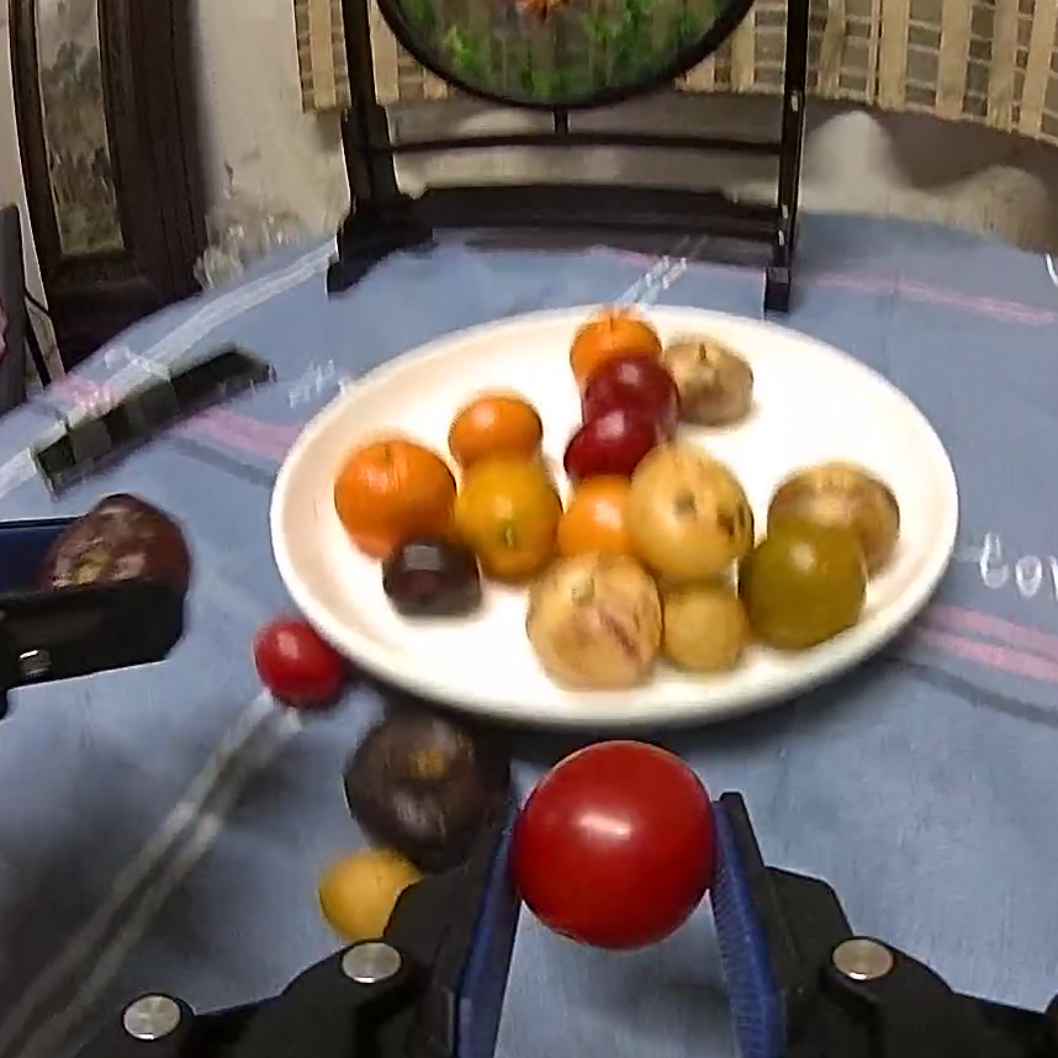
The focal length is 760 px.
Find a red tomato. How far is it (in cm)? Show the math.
Position in the image: (613, 836)
Opposite edges: (570, 937), (663, 751)
Span in pixels = sqrt((663 - 570)**2 + (937 - 751)**2) = 208 px
Actual span ~ 3.1 cm
Depth = focal length * actual span / span in pixels = 760 * 3.1 / 208 = 11.3 cm
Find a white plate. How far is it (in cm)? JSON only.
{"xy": [818, 402], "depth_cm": 32.2}
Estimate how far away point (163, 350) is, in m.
0.44
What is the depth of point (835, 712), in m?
0.22
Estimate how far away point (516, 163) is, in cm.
111.4
